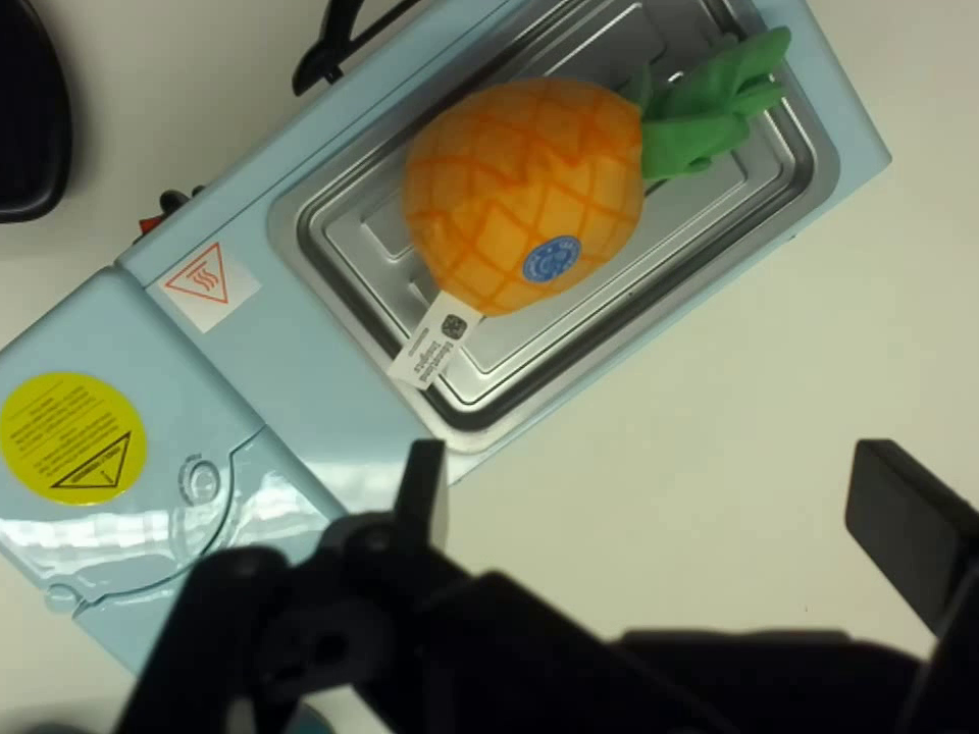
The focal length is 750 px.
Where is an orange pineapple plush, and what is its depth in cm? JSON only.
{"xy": [526, 199], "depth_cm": 25.8}
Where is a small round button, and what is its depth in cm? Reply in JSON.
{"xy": [199, 482], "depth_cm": 34.8}
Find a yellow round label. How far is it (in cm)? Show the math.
Pixel: (72, 439)
Endpoints: (71, 373), (71, 505)
Span in the image = 505 − 373 = 132 px
Actual span ≈ 6.3 cm
Depth = focal length × actual span / span in the image = 750 × 6.3 / 132 = 35.8 cm
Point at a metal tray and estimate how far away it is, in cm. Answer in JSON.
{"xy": [475, 439], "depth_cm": 35.9}
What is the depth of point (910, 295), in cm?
57.9
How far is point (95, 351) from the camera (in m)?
0.329
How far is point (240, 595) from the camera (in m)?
0.102
